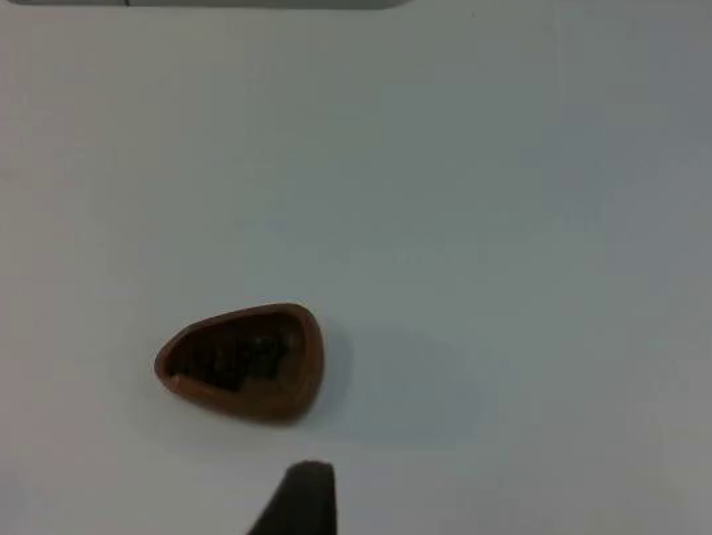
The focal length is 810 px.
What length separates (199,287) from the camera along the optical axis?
1.708 feet

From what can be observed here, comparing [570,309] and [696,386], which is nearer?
[696,386]

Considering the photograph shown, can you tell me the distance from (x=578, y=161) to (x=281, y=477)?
1.029ft

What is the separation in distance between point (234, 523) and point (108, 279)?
19.7 centimetres

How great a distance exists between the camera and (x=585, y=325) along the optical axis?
0.482m

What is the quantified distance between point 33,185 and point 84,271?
0.335 ft

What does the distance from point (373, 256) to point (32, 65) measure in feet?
1.205

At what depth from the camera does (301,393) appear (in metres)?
0.440

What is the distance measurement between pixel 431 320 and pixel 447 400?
2.28 inches

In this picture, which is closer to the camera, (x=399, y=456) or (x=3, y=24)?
(x=399, y=456)

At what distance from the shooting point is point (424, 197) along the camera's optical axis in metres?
0.566

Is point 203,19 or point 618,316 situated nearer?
point 618,316

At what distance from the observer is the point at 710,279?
50.1 cm

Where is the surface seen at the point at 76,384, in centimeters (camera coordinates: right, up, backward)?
(-16.3, -6.8, -47.5)

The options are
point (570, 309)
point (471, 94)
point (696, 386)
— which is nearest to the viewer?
point (696, 386)

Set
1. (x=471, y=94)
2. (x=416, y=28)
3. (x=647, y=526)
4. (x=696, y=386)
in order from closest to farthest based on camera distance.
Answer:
(x=647, y=526) → (x=696, y=386) → (x=471, y=94) → (x=416, y=28)

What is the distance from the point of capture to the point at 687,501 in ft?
1.326

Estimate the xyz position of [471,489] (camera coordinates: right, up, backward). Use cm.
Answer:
(6.0, -11.5, -41.5)

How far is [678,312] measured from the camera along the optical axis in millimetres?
485

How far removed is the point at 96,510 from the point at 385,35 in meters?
0.459

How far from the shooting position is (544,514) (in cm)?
40.4

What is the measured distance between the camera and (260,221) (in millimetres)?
558

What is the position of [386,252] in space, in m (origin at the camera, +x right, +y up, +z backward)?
(0.020, 0.010, -0.532)
